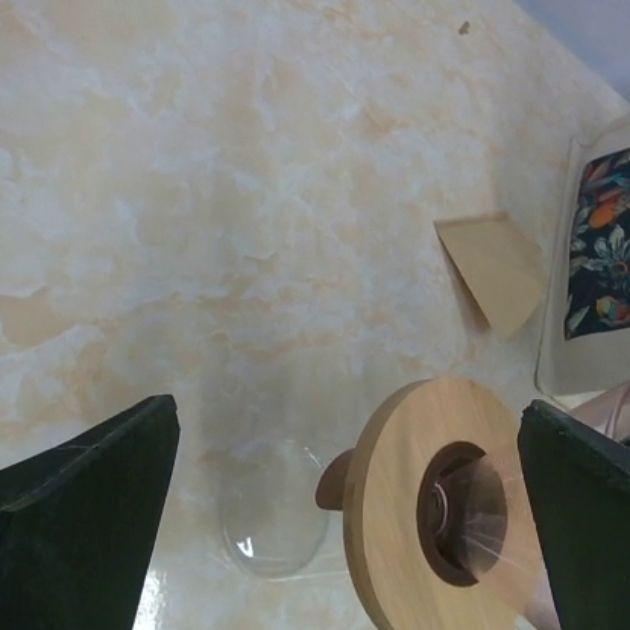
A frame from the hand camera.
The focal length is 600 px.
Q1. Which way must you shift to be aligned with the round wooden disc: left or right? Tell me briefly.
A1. Hmm, right.

